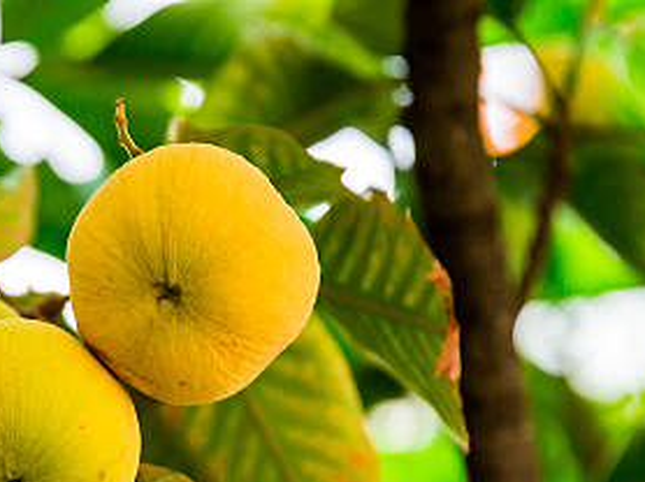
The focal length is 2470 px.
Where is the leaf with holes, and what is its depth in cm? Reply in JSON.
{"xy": [390, 300], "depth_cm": 82.3}
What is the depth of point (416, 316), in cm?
81.9
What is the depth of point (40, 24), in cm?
107.9
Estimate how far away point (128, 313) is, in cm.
71.0
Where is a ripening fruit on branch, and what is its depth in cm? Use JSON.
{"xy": [191, 272], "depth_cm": 70.1}
